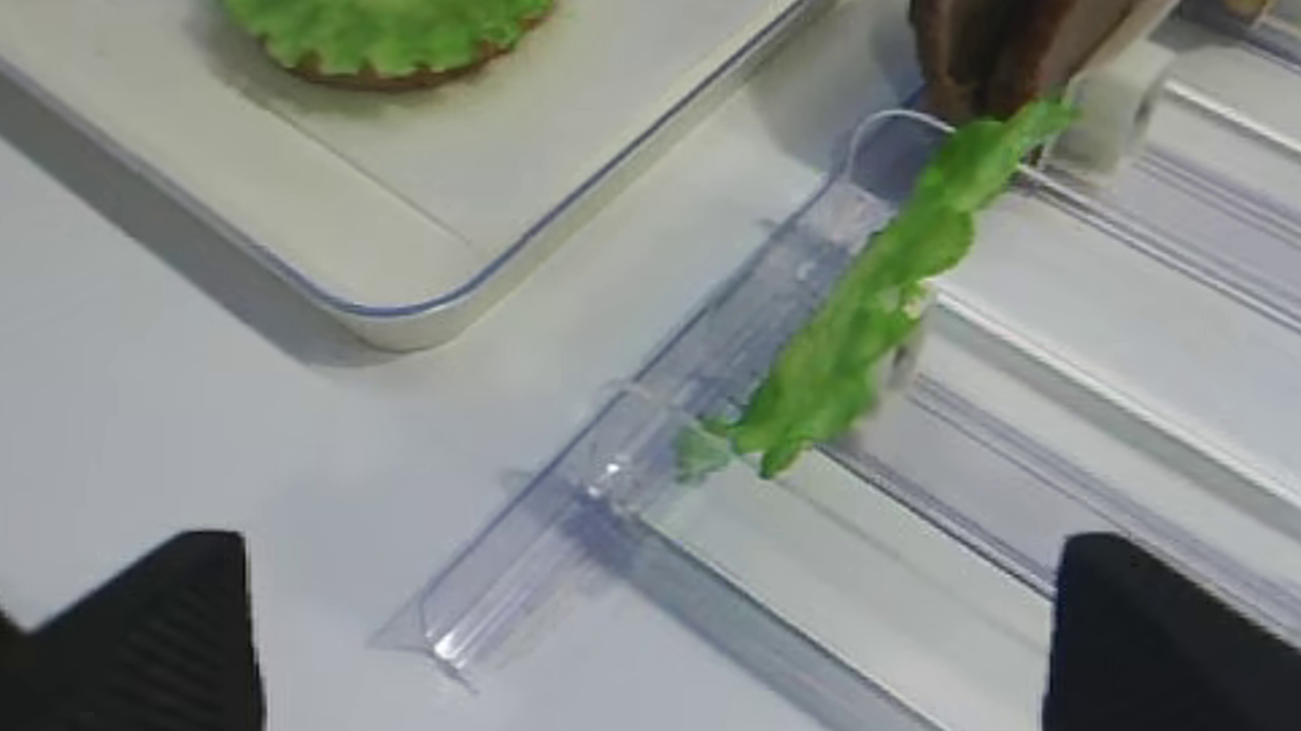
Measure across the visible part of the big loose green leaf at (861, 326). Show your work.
Actual size ~ 9.5 cm
Edges: (745, 459), (1065, 97)
Apparent size = sqrt((1065 - 745)**2 + (459 - 97)**2) = 483 px
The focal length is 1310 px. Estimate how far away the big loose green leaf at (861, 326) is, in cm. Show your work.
Distance = focal length * actual size / apparent size = 1310 * 9.5 / 483 = 25.8 cm
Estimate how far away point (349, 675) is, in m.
0.295
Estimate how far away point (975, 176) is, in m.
0.244
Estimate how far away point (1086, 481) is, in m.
0.329
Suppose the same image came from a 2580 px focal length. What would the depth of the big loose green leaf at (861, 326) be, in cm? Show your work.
Distance = focal length * actual size / apparent size = 2580 * 9.5 / 483 = 50.7 cm
